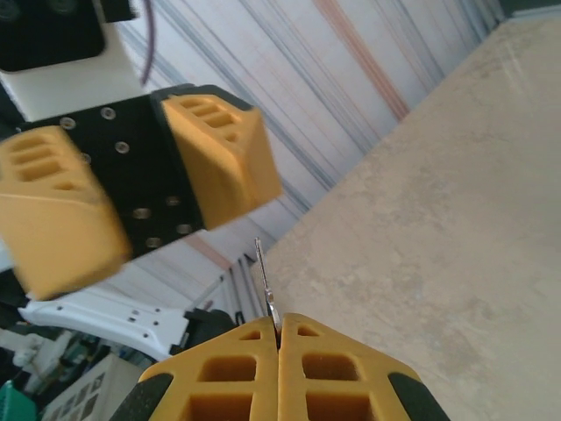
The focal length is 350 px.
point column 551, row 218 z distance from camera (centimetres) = 37.1
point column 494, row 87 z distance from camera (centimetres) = 56.9
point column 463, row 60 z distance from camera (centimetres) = 74.7
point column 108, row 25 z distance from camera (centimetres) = 14.0
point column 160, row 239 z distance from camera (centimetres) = 16.4
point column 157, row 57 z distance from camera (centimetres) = 60.8
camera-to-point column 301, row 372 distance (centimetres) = 6.5
